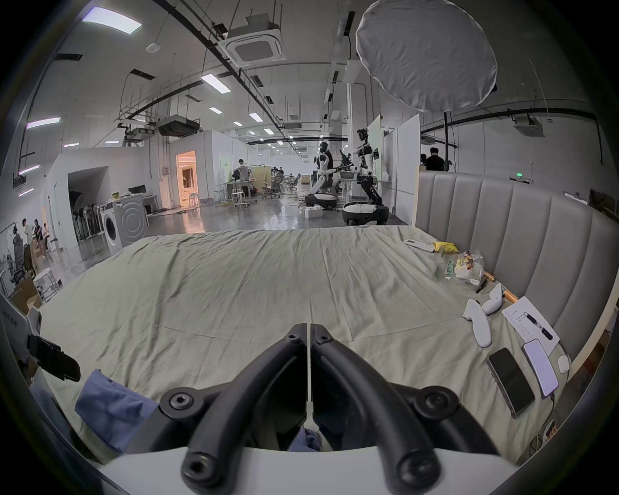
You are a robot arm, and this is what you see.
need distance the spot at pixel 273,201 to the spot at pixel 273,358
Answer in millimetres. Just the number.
5853
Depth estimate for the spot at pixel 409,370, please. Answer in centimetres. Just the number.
23.9
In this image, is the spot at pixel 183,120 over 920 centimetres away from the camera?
no
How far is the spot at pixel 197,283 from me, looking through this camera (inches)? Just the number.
19.5
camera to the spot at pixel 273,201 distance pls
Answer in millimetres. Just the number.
5608
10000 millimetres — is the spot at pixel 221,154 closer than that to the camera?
yes
